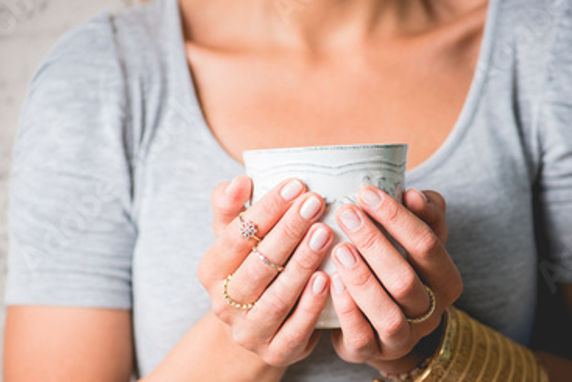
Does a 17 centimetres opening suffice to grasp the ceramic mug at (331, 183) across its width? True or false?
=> true
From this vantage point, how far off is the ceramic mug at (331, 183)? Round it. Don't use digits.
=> forty-one centimetres
